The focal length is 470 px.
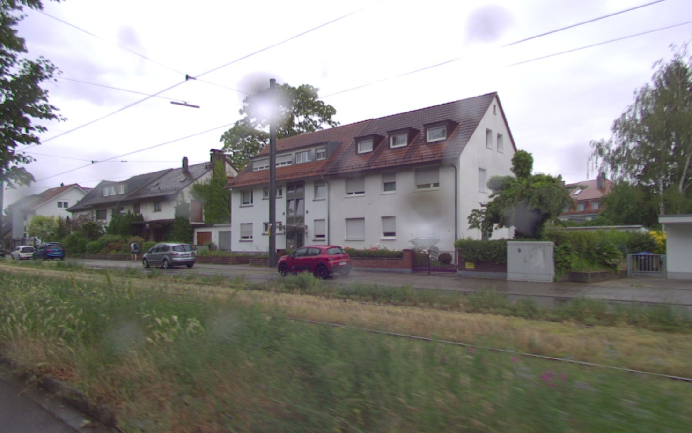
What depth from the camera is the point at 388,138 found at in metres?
31.1

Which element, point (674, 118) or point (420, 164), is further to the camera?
point (674, 118)

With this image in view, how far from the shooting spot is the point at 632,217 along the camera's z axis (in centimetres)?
4830

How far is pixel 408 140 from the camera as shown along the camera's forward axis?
30263 millimetres

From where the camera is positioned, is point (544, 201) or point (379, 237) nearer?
point (544, 201)

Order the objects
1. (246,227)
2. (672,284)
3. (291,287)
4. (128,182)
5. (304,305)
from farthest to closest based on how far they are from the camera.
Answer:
(128,182)
(246,227)
(672,284)
(291,287)
(304,305)

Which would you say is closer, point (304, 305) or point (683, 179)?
point (304, 305)

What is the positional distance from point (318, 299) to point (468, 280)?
9.26 meters

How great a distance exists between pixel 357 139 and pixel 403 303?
962 inches

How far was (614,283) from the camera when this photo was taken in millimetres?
17815

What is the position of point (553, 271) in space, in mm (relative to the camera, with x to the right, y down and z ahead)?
(7877, 2016, 17689)

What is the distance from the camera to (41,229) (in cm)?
5422

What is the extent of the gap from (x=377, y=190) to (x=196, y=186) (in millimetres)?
24941

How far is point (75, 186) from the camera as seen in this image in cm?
7755

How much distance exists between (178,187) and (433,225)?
30.9 meters

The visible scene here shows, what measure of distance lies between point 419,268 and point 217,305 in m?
12.9

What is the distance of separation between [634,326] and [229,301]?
926 centimetres

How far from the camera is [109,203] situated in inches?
2146

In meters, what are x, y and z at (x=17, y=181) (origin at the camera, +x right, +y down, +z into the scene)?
(-7.43, -0.77, 10.61)

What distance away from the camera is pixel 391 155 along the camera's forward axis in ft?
99.5

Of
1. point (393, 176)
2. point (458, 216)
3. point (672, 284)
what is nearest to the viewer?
point (672, 284)

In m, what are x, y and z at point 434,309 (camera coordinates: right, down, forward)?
(2.14, 2.19, 11.22)

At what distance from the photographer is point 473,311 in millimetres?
10591
